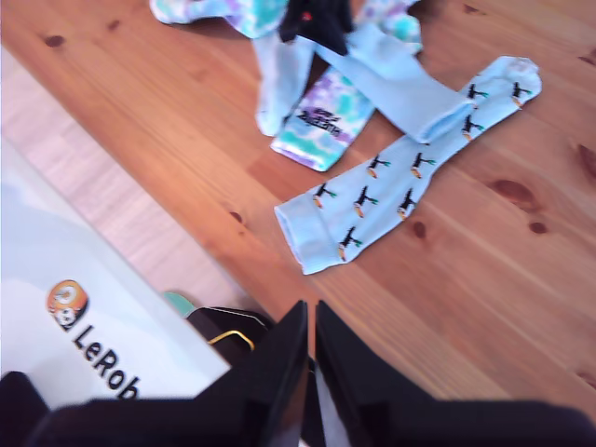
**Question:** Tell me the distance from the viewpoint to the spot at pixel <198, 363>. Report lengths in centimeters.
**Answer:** 35.4

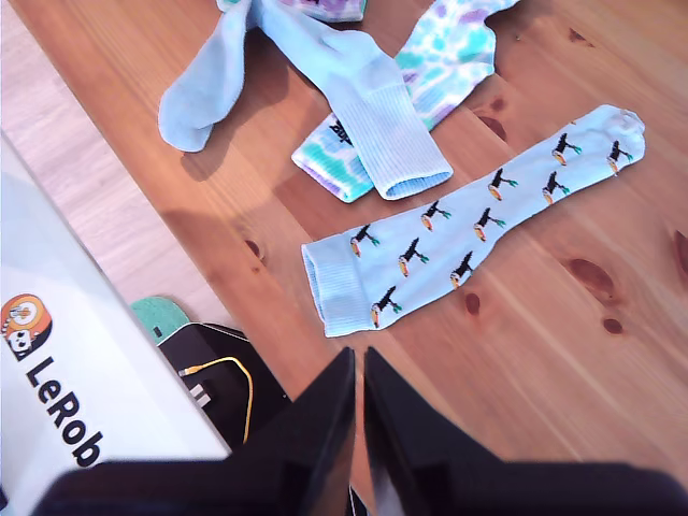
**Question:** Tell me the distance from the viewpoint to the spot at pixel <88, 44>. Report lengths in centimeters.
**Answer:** 47.9

